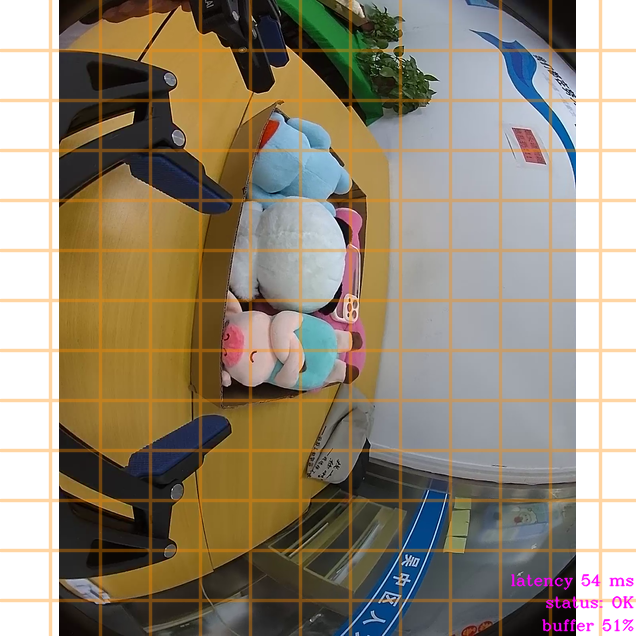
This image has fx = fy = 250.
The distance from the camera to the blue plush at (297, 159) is 0.308 meters.
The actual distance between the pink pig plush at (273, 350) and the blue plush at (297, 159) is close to 0.272 meters.
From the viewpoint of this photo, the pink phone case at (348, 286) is 0.440 meters away.
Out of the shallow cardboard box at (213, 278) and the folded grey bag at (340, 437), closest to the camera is the shallow cardboard box.
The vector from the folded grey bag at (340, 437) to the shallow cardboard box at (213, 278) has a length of 0.580 meters.
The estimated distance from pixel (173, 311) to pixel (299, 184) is 0.262 meters.
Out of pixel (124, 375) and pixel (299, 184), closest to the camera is pixel (124, 375).
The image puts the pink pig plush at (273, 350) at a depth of 0.286 meters.
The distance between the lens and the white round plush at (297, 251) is 0.282 meters.
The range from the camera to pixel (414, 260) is 0.897 meters.
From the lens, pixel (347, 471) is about 0.670 meters away.
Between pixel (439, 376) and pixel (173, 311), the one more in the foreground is pixel (173, 311).
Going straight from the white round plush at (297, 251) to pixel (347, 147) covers 0.602 meters.
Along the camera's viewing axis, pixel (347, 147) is 0.641 meters out.
